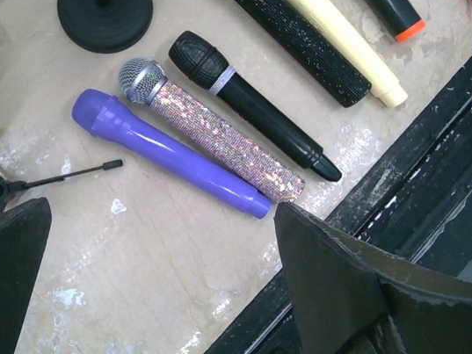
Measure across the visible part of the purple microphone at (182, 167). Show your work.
Actual size ≈ 23.0 cm
Edges: (77, 98), (260, 218)
Apparent size = √((260 - 77)² + (218 - 98)²) = 219 px
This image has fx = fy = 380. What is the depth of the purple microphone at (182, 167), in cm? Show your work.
Distance from the camera = focal length × actual size / apparent size = 380 × 23.0 / 219 = 39.9 cm
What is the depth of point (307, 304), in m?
0.111
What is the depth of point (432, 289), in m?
0.066
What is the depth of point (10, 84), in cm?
43.0
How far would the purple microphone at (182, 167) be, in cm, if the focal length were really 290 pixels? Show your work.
Distance from the camera = focal length × actual size / apparent size = 290 × 23.0 / 219 = 30.5 cm
